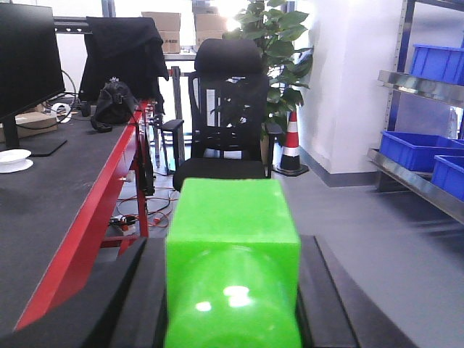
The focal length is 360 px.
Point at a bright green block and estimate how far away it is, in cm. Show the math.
Location: (233, 248)
Endpoints: (167, 263), (298, 263)
Size in the image = 298 − 167 = 131 px
Real size ≈ 3.1 cm
Distance from the camera = focal length × real size / size in the image = 360 × 3.1 / 131 = 8.5 cm
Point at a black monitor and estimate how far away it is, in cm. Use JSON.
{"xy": [31, 76], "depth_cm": 115.4}
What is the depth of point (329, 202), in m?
2.365
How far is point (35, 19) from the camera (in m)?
1.189
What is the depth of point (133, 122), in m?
1.524
